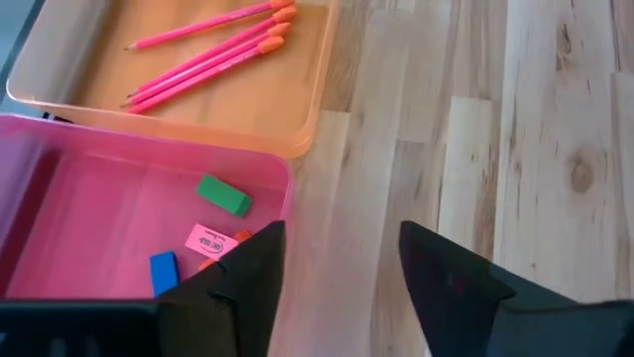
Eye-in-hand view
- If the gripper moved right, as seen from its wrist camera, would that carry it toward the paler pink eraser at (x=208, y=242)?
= no
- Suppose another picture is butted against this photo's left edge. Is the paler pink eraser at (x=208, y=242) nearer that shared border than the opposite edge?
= yes
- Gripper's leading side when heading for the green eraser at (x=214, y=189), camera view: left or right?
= left
